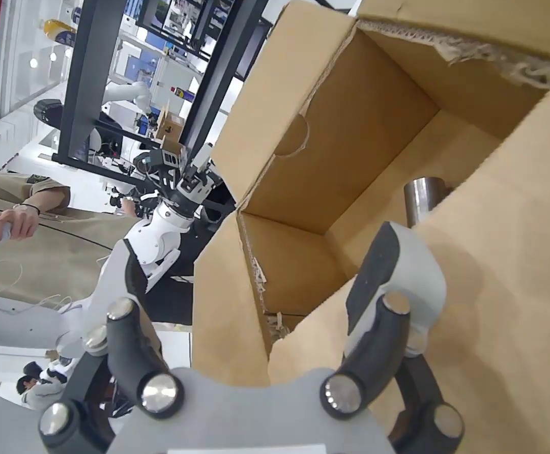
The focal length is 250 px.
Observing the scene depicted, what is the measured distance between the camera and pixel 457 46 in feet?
0.439

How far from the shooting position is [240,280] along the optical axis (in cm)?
25.4

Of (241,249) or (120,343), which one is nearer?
(120,343)

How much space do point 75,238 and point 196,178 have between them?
1.455 feet

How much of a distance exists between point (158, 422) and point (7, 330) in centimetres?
64.6

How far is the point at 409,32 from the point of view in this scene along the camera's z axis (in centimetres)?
16.1

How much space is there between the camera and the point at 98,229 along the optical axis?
26.35 inches

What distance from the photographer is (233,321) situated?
0.798ft

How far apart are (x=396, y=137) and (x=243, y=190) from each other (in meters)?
0.193

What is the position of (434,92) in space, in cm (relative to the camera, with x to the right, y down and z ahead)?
(15.5, -13.0, 23.7)

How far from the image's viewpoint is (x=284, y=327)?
228mm

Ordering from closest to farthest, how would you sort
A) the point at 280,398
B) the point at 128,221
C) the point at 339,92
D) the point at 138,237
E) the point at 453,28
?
the point at 280,398 < the point at 453,28 < the point at 339,92 < the point at 138,237 < the point at 128,221

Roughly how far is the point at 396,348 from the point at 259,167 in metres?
0.232

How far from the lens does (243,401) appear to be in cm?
6.4

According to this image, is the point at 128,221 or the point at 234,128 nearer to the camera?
the point at 234,128

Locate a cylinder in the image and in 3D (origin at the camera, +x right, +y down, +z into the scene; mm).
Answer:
(424, 193), at (142, -30, 242)

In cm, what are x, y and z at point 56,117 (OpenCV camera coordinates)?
(-117.4, -57.6, 118.9)

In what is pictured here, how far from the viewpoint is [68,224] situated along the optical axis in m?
0.634
